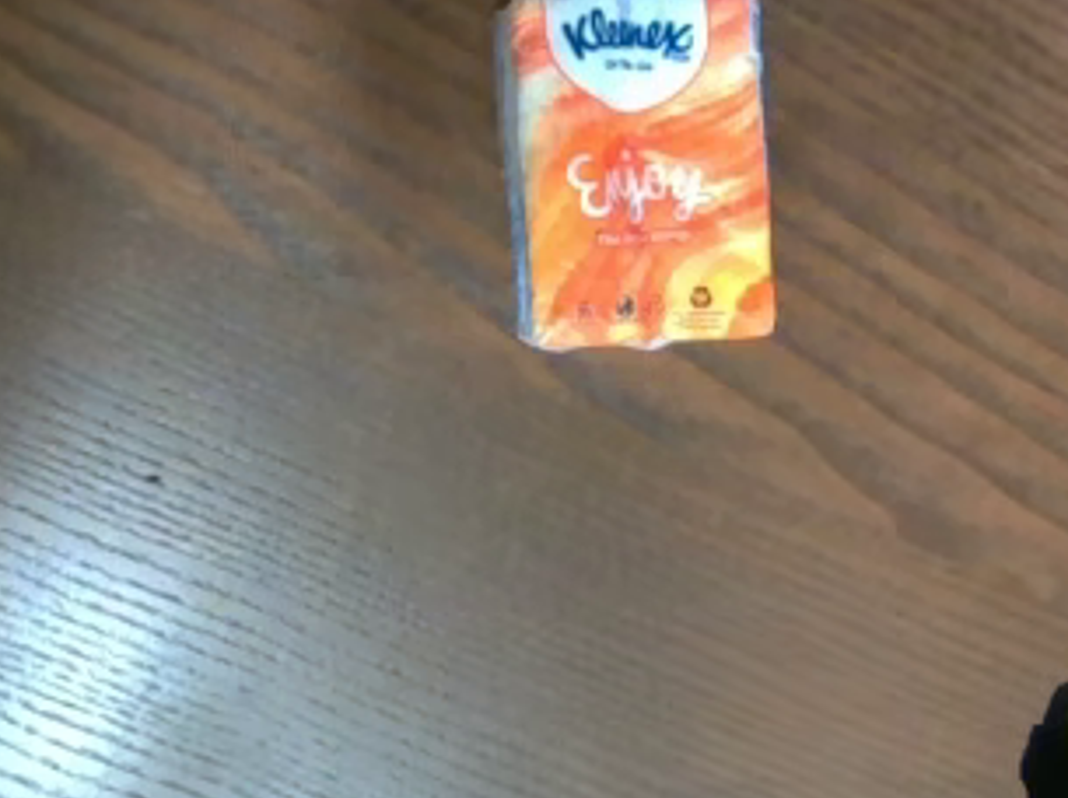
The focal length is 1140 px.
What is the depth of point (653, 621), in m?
0.272
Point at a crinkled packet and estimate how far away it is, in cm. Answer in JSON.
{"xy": [625, 47], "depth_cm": 23.1}
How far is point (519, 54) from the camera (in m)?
0.229
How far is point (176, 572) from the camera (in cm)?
26.2
